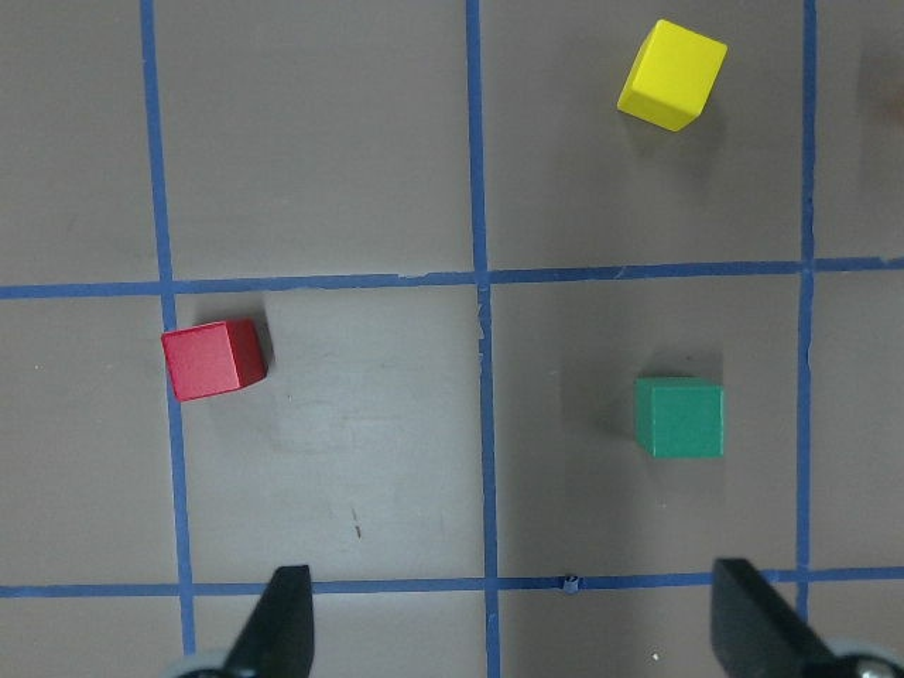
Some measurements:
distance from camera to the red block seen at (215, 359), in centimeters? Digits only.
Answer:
45.0
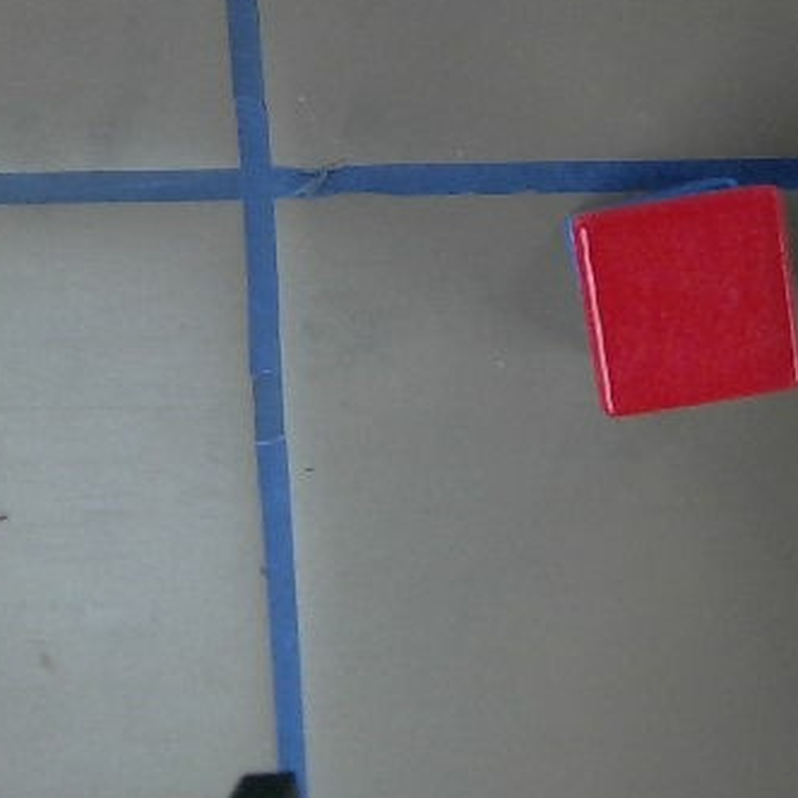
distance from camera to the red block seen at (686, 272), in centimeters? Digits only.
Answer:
30.5
